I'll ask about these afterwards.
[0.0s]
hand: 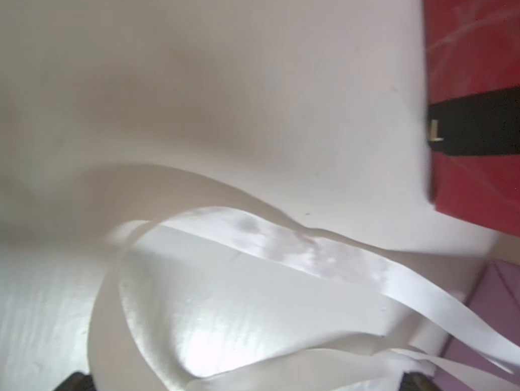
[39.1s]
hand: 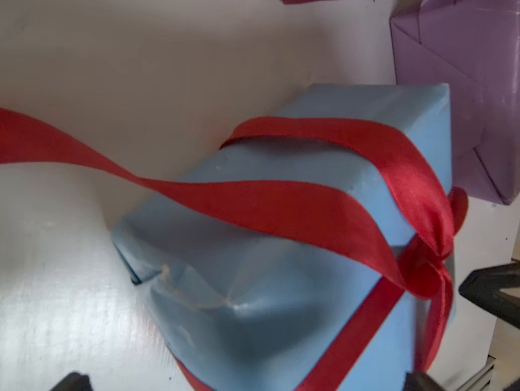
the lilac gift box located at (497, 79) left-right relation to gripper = right
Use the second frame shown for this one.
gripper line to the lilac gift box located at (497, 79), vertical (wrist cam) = up by 0.057 m
